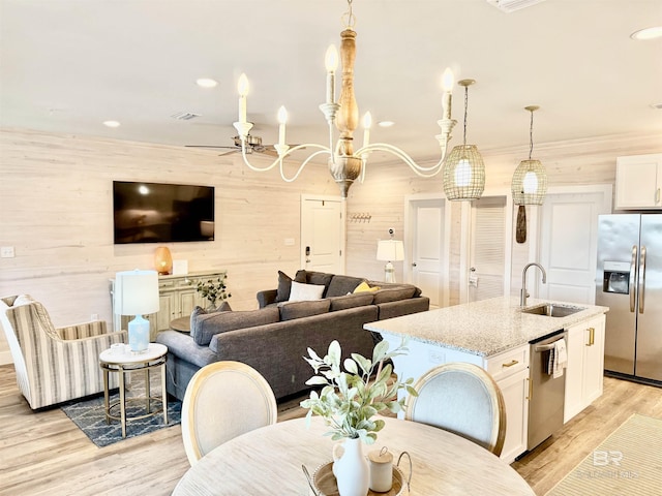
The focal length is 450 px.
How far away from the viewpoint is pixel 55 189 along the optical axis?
17.3ft

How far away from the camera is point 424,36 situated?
2.46 m

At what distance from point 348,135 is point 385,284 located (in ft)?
13.3

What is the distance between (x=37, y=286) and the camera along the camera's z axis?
17.0 ft

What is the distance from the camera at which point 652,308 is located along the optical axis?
4.42 metres

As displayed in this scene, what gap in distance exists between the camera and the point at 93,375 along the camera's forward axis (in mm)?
3918

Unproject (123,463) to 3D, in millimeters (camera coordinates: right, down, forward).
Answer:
(-1352, 1406, 2926)

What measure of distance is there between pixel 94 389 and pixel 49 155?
291cm

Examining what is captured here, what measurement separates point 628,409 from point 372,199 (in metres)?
4.97

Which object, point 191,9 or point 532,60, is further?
point 532,60

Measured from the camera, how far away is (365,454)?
153 cm

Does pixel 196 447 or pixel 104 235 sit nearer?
pixel 196 447

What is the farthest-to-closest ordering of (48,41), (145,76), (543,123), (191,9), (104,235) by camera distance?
(104,235), (543,123), (145,76), (48,41), (191,9)

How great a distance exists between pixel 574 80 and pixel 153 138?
468 cm

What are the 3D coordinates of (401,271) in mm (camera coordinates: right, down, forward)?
(1183, 389, 7492)

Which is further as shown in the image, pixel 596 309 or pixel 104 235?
pixel 104 235

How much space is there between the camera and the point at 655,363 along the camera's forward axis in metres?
4.45

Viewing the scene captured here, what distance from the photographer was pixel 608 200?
5.18 m

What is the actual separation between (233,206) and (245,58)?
4.17m

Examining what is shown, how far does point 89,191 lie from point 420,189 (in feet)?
15.4

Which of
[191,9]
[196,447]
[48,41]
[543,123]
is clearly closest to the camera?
[196,447]

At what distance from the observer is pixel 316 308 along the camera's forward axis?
4074 millimetres

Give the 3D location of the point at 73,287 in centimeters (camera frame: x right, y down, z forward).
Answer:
(-312, 48, 544)
